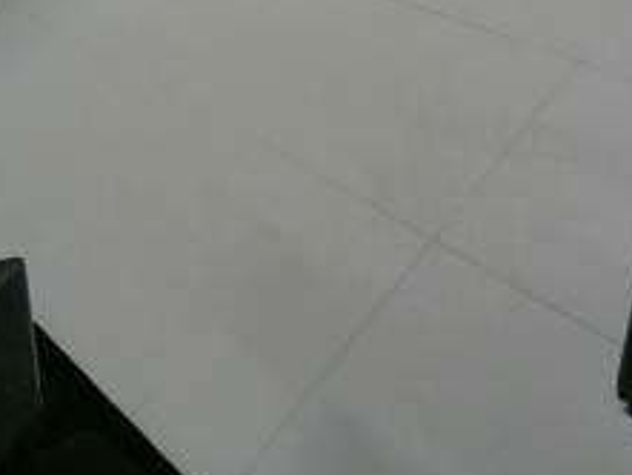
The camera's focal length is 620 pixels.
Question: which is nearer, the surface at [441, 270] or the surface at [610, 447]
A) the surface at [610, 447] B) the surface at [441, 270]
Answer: A

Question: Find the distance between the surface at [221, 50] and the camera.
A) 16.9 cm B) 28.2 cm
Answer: B

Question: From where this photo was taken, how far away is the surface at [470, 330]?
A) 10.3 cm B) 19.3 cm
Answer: B

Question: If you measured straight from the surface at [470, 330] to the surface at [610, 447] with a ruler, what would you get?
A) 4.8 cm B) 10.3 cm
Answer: A

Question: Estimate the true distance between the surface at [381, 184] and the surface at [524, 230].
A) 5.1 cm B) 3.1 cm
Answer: A

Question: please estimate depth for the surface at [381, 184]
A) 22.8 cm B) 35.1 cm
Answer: A

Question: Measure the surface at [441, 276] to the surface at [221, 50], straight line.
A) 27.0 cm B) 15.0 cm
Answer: B

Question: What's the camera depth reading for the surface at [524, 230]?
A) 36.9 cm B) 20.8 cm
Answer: B

